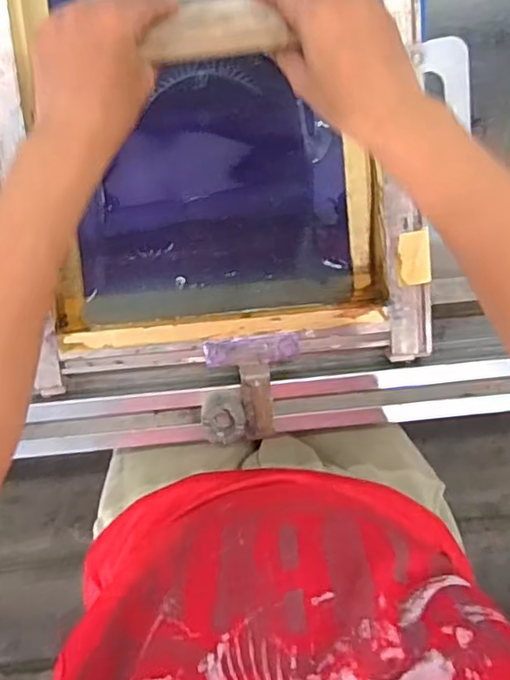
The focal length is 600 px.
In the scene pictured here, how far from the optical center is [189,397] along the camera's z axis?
0.578 meters

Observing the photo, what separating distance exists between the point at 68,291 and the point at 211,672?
13.62 inches

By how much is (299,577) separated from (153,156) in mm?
344

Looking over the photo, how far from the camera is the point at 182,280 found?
550 mm

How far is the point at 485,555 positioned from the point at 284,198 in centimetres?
118.6

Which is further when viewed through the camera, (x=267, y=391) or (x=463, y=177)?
(x=267, y=391)

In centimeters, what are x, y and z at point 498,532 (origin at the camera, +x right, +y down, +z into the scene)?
(53.0, 40.9, 145.7)

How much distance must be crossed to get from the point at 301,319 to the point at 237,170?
14.4 centimetres

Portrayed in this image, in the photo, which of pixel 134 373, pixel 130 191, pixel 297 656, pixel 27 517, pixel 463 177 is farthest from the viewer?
pixel 27 517

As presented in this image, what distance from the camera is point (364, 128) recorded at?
1.239 feet

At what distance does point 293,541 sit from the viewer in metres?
0.402

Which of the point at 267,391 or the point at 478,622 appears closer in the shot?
the point at 478,622

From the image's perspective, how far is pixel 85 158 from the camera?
1.190 feet

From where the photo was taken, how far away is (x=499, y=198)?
0.350 m

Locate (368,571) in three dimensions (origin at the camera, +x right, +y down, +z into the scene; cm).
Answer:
(6.1, 12.4, 36.4)

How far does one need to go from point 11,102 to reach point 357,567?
0.421m

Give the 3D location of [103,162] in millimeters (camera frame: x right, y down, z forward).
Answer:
(-100, -117, 377)

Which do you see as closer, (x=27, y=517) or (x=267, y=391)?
(x=267, y=391)

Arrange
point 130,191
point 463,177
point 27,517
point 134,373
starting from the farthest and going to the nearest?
1. point 27,517
2. point 134,373
3. point 130,191
4. point 463,177

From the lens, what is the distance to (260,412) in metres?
0.559

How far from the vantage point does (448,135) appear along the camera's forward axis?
36.2cm

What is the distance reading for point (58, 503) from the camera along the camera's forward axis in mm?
1490

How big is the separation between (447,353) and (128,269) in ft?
1.026
